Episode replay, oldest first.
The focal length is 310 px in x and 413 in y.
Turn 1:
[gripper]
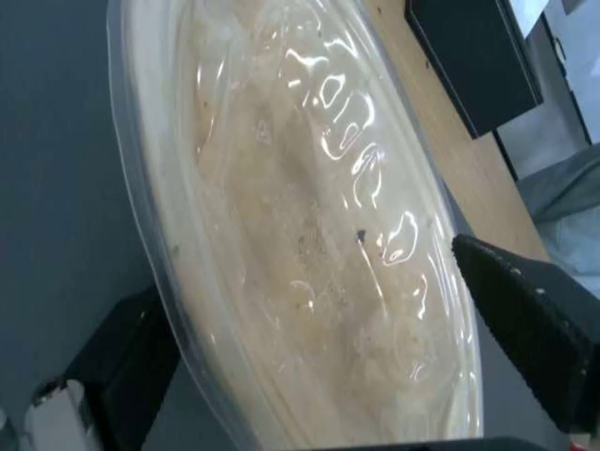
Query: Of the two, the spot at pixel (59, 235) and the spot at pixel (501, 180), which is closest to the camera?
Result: spot at pixel (59, 235)
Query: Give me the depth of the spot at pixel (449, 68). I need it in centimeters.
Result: 41.4
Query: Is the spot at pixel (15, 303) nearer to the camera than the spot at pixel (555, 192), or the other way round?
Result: spot at pixel (15, 303)
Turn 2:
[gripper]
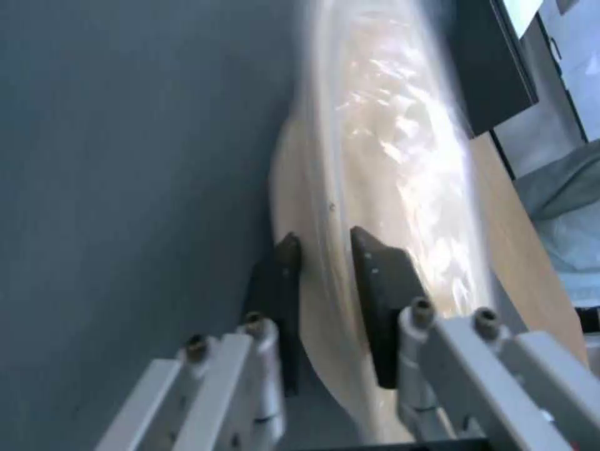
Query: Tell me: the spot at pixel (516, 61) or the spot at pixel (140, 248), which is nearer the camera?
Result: spot at pixel (140, 248)
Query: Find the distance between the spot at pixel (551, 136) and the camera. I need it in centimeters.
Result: 228.8
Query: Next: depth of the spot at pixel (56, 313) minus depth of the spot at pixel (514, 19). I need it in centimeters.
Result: -30.1
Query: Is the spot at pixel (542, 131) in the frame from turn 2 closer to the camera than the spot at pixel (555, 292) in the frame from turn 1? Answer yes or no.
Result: no
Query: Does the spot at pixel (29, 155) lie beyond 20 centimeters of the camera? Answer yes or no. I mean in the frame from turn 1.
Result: no
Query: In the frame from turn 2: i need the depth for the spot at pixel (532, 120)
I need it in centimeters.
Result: 232.9
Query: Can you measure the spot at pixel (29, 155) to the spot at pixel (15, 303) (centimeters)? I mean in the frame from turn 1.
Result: 3.8
